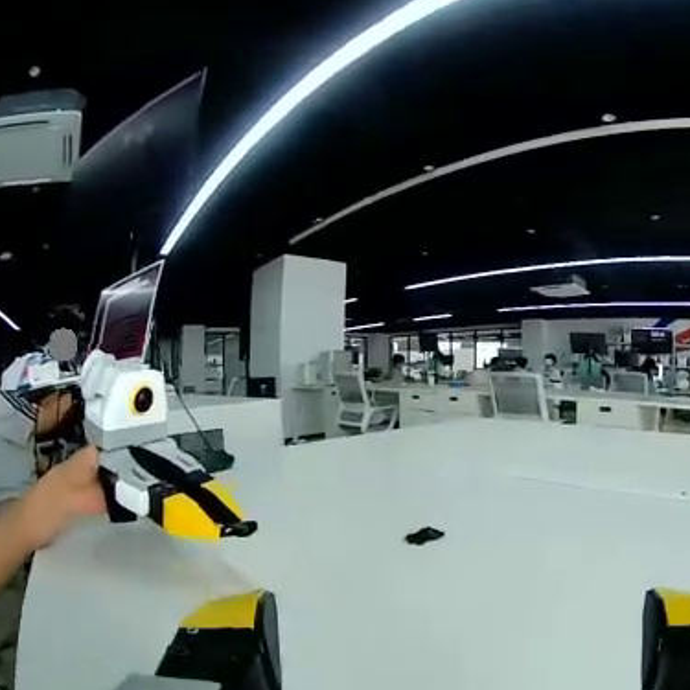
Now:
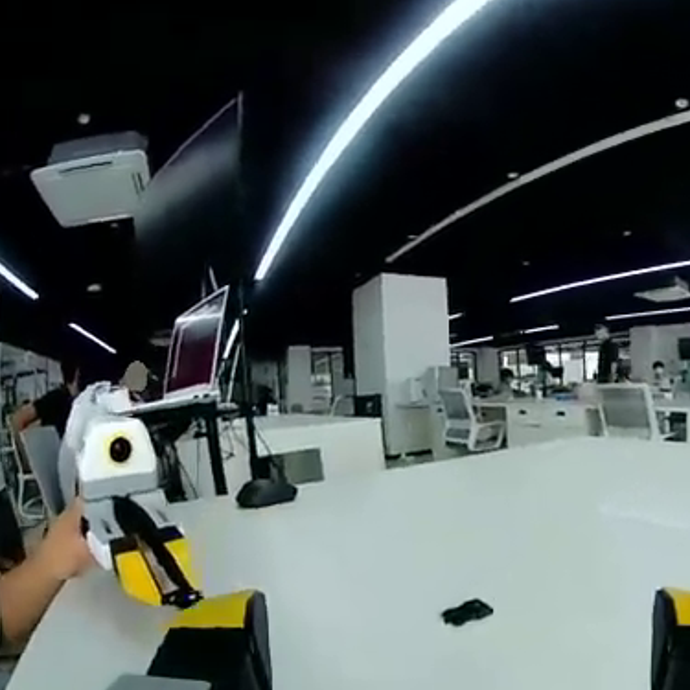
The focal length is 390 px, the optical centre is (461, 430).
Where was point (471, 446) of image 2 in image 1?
[364, 429]
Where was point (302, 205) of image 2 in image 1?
[218, 182]
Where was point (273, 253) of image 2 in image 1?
[181, 228]
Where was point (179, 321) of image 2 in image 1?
[105, 293]
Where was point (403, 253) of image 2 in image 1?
[307, 235]
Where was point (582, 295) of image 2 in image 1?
[477, 286]
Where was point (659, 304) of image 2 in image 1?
[553, 299]
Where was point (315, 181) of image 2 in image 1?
[235, 159]
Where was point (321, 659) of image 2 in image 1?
[320, 580]
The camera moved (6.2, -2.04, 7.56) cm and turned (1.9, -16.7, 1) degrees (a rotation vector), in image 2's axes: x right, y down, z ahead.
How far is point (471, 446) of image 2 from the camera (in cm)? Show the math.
Same point in image 1: (364, 429)
Lens distortion: small
Corrected for the turn = (364, 429) rotated by (-1.9, 16.7, -1) degrees = (480, 443)
Parallax in x = 480 - 471 = 9 px, too small to triangulate
Depth by eye: about 357.7 cm
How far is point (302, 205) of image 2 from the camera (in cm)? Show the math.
Same point in image 1: (218, 182)
Lens distortion: too large to triangulate
Depth by eye: about 276.7 cm
